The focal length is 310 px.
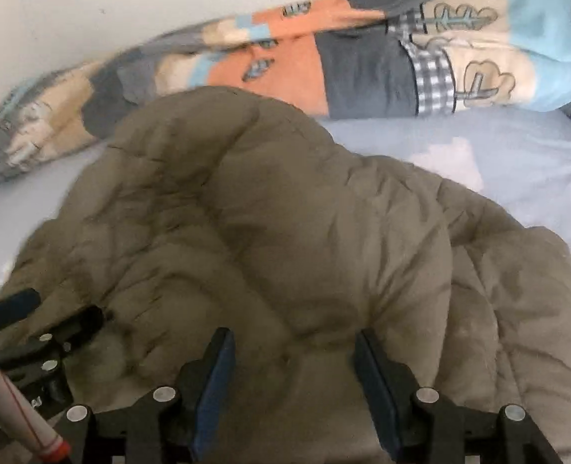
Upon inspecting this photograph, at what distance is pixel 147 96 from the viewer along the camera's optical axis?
1.452 ft

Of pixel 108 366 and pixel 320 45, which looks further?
pixel 320 45

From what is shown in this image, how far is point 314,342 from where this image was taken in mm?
120

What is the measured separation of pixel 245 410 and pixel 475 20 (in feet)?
1.783

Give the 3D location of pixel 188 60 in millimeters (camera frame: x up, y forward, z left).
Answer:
(265, 403, 149)

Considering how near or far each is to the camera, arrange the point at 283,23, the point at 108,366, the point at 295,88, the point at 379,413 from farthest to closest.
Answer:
1. the point at 283,23
2. the point at 295,88
3. the point at 108,366
4. the point at 379,413

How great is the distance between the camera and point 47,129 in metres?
0.463

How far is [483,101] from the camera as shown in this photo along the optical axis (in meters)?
0.335

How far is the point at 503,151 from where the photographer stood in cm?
30.9

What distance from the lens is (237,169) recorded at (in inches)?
6.30

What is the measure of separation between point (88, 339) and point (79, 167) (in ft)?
1.490

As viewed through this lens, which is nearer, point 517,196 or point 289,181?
point 289,181

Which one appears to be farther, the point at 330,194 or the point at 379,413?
the point at 330,194

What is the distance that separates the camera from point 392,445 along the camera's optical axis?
62mm

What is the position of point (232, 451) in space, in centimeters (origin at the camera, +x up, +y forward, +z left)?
(-8.4, 9.5, 2.1)

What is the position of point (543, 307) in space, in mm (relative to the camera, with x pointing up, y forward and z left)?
(-39, 123, -145)

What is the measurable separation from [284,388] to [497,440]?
0.080m

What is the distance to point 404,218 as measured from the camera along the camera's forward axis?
138mm

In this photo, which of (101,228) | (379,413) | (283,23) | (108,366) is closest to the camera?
(379,413)

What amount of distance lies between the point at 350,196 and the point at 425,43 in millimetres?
353

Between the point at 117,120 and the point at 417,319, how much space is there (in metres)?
0.572

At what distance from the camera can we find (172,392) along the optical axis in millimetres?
71
